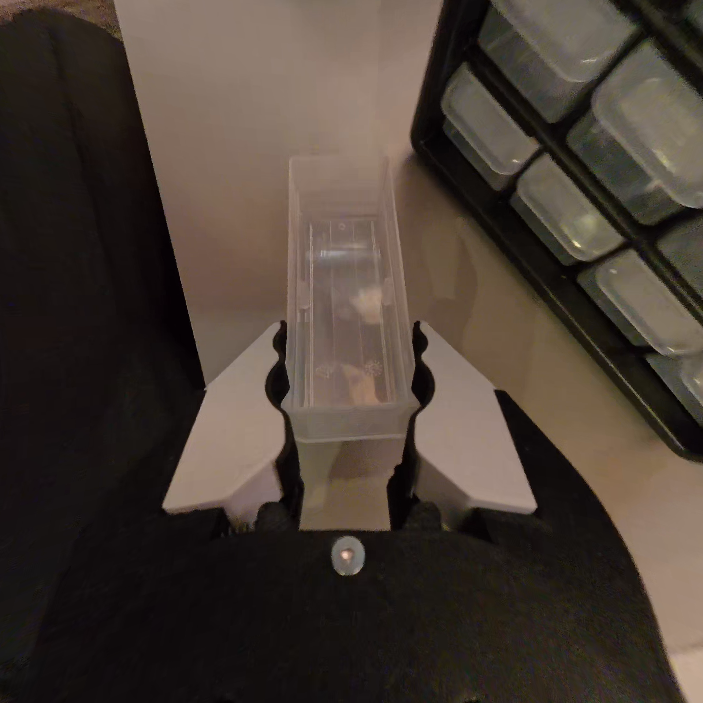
**How much distance separates the camera from the surface at x=420, y=338, in centimetres? Round it.**
roughly 12 cm

**Estimate how far from the lens the black fabric mass at x=68, y=228 is. Use centimetres. Round it.**
roughly 20 cm

**Say the depth of the beige table at x=235, y=159. Use centimetres. Round it.**
roughly 20 cm

**I'd like to know the distance between the surface at x=174, y=452 and the surface at x=416, y=32. Use centimetres. Round it.**
roughly 30 cm

**How much distance lies between the surface at x=420, y=338 and the beige table at x=235, y=159, point to point, in centimetres? Round it.**
roughly 18 cm

**Which is the more distant of the surface at x=578, y=97 and the surface at x=416, y=32?**
the surface at x=416, y=32

